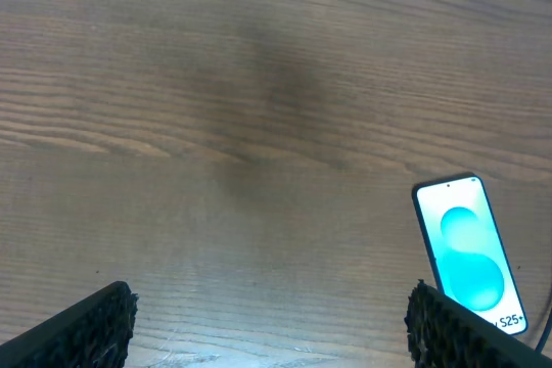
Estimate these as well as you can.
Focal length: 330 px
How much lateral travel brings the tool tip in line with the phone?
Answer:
It's 192 millimetres right.
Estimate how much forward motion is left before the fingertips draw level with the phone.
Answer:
It's 183 millimetres.
